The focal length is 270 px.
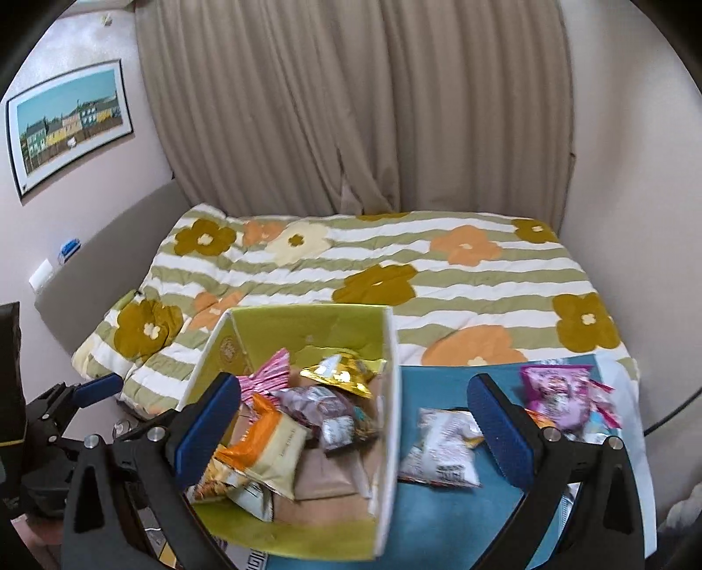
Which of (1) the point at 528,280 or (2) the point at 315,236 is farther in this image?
(2) the point at 315,236

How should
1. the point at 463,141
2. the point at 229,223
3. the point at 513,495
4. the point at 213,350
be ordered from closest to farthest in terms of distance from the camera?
the point at 513,495 < the point at 213,350 < the point at 463,141 < the point at 229,223

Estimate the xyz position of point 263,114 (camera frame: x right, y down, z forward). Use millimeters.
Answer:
(-453, -951, 1091)

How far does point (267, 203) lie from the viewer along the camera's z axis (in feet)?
4.689

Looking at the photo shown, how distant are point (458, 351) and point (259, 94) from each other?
143.7 centimetres

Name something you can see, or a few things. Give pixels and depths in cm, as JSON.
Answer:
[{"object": "green-lined cardboard box", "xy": [307, 326], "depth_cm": 40.0}]

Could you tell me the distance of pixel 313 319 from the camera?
0.392 meters

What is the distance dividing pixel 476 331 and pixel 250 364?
1.876 ft

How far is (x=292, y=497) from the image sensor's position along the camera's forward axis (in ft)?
0.819

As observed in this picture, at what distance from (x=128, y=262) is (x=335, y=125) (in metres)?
1.159

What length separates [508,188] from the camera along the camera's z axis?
3.870 ft

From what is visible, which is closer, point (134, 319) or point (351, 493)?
point (351, 493)

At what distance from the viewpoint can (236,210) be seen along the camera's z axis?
1.440m

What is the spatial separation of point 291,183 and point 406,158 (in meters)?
0.620

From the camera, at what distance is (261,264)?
1.034 m

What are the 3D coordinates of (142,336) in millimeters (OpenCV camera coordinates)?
(-723, 129, 722)

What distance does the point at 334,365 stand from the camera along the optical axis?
32.7 cm

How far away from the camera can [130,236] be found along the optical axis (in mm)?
949
